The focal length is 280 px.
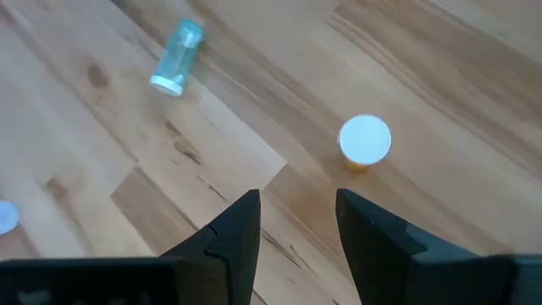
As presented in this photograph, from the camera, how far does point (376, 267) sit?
73 mm

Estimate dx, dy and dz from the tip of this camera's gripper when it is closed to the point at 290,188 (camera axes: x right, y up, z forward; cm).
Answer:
(0.0, -0.8, 9.8)

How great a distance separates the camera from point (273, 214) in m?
0.207

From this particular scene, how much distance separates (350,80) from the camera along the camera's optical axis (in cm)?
20.9

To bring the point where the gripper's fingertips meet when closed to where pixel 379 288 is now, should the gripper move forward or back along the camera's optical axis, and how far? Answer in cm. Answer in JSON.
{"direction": "back", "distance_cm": 3.8}

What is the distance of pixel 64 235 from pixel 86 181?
0.053 m

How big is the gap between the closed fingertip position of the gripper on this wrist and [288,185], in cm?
9.9

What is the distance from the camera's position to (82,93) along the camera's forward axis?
0.885 ft

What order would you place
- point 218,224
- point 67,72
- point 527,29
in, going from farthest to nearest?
point 67,72
point 527,29
point 218,224

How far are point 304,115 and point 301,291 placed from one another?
5.06 inches

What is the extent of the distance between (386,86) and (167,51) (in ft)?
0.587

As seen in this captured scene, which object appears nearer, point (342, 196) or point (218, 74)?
point (342, 196)

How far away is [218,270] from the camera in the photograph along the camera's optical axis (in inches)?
2.11

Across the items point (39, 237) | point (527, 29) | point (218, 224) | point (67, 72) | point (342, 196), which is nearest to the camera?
point (218, 224)

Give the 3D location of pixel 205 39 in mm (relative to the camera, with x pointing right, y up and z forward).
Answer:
(-64, 102, 245)

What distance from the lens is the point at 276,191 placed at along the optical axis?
20.9cm

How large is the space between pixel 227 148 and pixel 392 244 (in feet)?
0.575

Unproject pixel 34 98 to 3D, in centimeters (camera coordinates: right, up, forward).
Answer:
(-25.5, 5.7, 28.5)

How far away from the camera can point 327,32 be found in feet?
0.719

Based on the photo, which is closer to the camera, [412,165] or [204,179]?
[412,165]

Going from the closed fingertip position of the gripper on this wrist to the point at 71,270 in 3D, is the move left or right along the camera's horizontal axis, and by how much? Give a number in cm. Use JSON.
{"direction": "left", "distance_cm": 3.7}

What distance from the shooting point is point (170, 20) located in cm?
25.8

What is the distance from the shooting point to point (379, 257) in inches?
2.78

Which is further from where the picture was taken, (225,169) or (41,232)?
(41,232)

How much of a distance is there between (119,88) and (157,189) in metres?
0.107

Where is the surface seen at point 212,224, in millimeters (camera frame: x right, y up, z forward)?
(-17, -20, 74)

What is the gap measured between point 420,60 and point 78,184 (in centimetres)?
31.1
